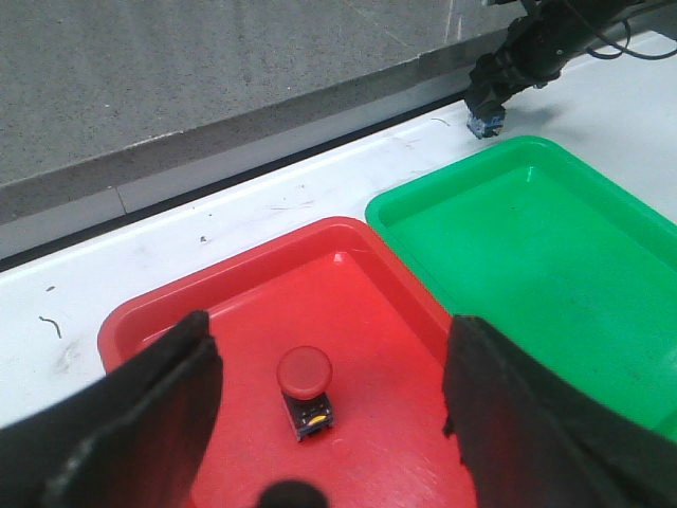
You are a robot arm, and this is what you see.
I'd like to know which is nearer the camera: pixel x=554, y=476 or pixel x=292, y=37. pixel x=554, y=476
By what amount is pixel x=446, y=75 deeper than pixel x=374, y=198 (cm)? 14.4
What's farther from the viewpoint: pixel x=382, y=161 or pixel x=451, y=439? pixel x=382, y=161
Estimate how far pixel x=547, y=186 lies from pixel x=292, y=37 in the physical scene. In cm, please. 35.9
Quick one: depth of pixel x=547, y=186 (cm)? 60.2
